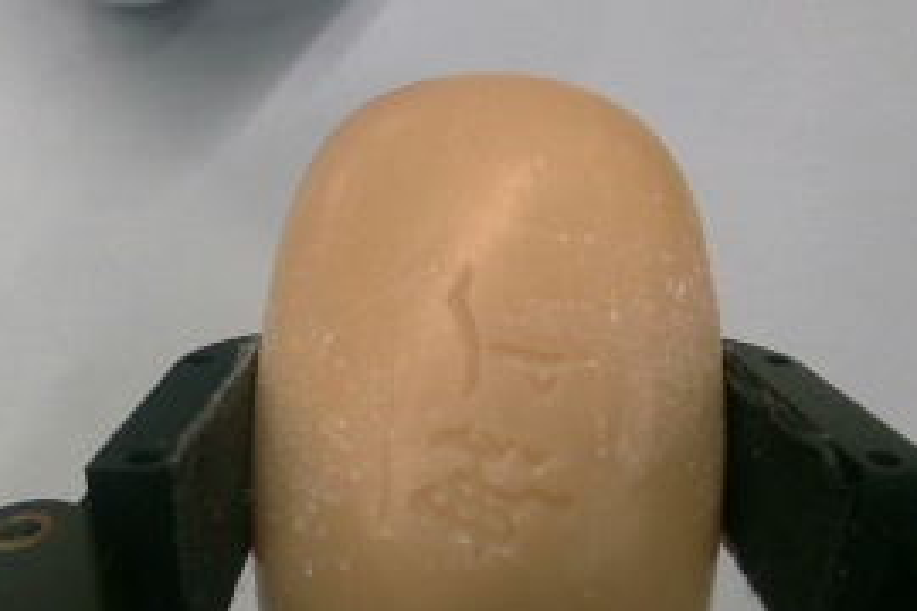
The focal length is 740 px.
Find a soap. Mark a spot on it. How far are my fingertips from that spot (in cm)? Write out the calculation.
Where the fingertips would meet: pixel (467, 375), depth ≈ 10.8 cm
Soap: pixel (490, 381), depth ≈ 7.7 cm
Ahead = object depth − fingertip depth = 7.7 − 10.8 = -3.1 cm
Right of the fingertips ≈ 0.1 cm
Down from the fingertips ≈ 0.2 cm
Distance = √(ahead² + right² + down²) = √((-3.1)² + 0.1² + 0.2²) = 3.1 cm
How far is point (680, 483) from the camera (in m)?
0.08
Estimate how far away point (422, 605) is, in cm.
7.7
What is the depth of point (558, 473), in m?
0.08
